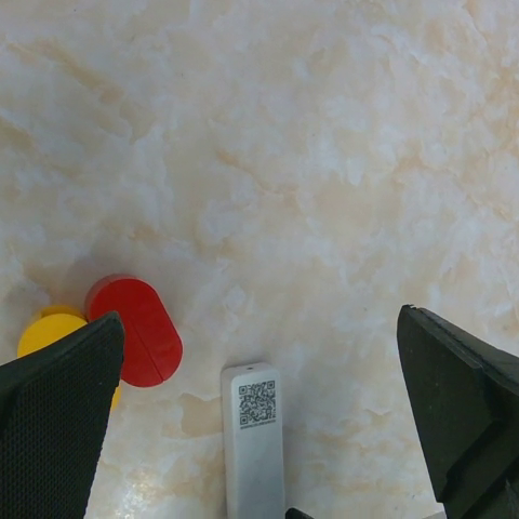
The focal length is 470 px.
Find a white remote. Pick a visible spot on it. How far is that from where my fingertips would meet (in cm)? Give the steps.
Where the fingertips would meet: pixel (267, 320), depth ≈ 14.9 cm
White remote: pixel (251, 388), depth ≈ 30.4 cm
Ahead = object depth - fingertip depth = 30.4 - 14.9 = 15.5 cm
Right of the fingertips ≈ -1.0 cm
Down from the fingertips ≈ 6.5 cm
Straight-line distance = √(ahead² + right² + down²) = √(15.5² + (-1.0)² + 6.5²) = 16.8 cm
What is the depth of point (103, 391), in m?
0.126
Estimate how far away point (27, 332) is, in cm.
23.2
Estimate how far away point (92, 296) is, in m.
0.250
